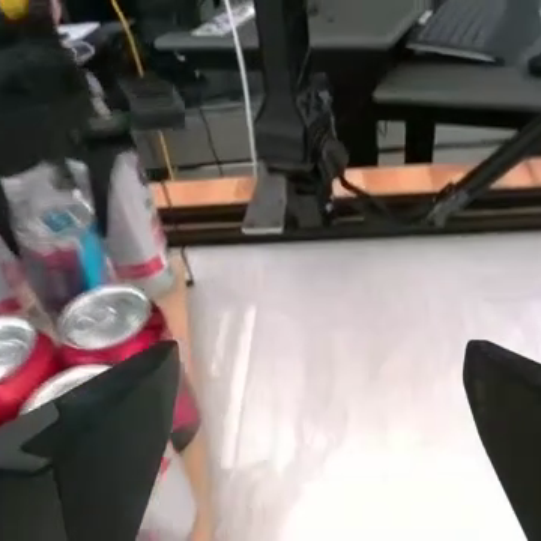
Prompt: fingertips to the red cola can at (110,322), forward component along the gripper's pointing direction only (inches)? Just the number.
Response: 6.0

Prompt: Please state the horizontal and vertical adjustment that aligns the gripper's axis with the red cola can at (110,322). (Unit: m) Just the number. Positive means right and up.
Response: -0.103, -0.063

